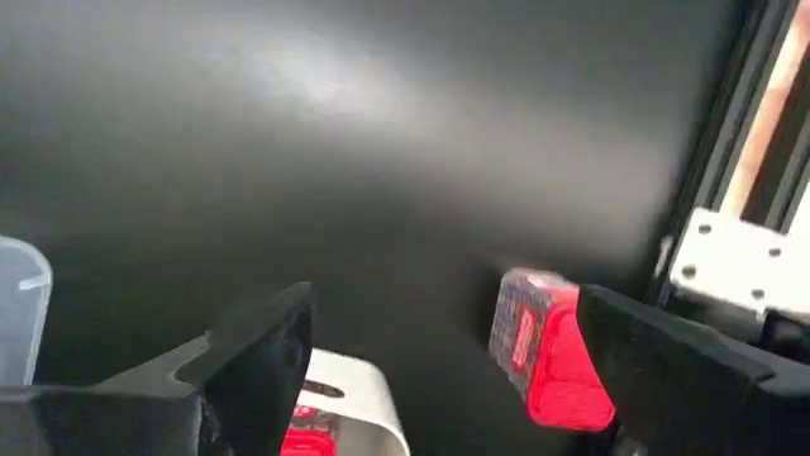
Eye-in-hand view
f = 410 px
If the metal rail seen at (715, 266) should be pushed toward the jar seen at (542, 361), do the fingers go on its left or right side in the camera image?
Right
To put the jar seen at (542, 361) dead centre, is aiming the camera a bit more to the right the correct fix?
Yes
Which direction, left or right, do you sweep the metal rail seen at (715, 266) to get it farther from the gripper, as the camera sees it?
Right
